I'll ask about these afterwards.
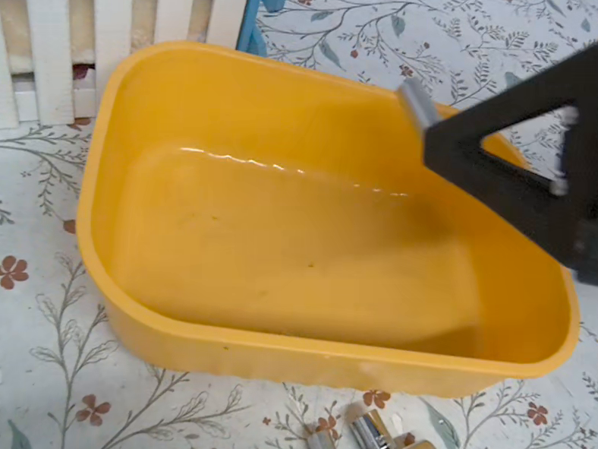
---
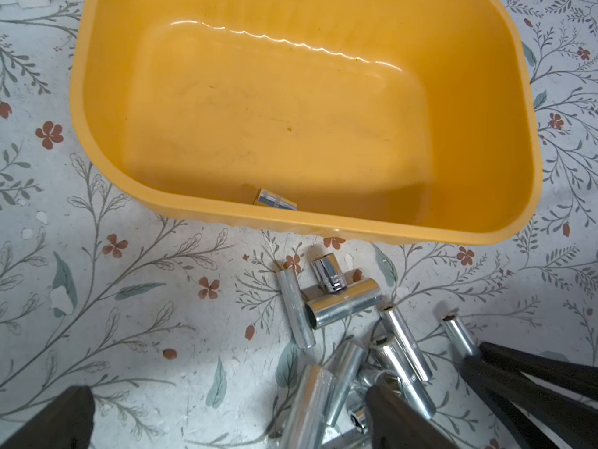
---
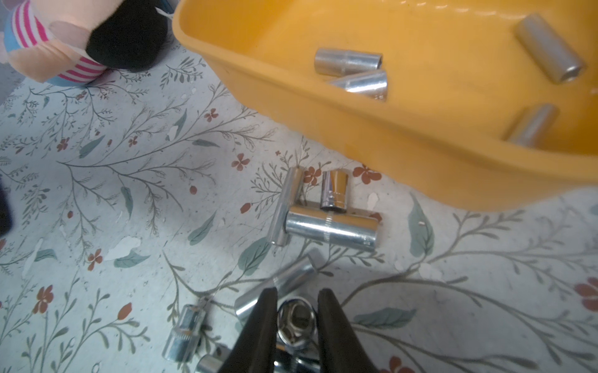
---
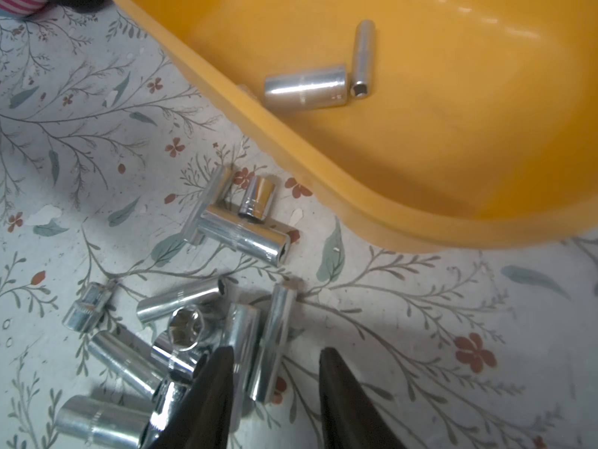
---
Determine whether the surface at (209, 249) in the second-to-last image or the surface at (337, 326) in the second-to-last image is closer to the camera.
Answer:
surface at (337, 326) in the second-to-last image
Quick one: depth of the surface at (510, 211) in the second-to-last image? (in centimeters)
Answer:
10.6
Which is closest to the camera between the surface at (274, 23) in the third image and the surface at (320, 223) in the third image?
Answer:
surface at (320, 223) in the third image
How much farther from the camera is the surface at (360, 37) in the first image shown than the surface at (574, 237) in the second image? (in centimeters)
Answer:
16.4
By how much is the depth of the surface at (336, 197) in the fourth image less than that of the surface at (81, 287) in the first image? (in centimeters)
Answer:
18.2
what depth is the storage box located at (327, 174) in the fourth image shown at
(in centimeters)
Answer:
7.1
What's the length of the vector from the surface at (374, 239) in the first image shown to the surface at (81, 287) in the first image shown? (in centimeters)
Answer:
17.1
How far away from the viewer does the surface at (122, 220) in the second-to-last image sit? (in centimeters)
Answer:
17.2
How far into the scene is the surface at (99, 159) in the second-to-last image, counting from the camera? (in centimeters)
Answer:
21.1
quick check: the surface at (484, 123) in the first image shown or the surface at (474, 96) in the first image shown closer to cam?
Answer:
surface at (484, 123) in the first image shown
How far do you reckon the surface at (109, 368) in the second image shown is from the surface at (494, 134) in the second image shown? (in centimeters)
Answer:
27.0
